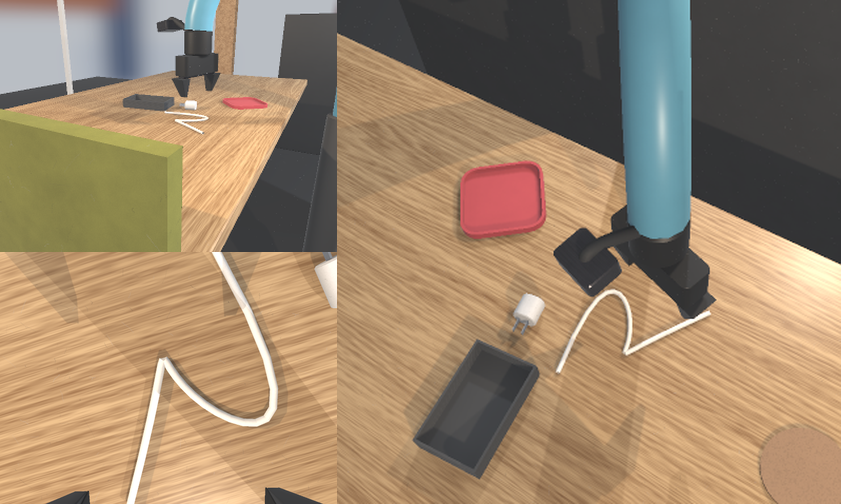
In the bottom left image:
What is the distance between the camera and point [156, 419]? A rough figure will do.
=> Around 24 cm
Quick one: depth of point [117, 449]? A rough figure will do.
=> Around 24 cm
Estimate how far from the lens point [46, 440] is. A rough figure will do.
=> Around 24 cm
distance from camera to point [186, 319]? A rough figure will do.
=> Around 23 cm
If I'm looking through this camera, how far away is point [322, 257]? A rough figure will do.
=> Around 22 cm
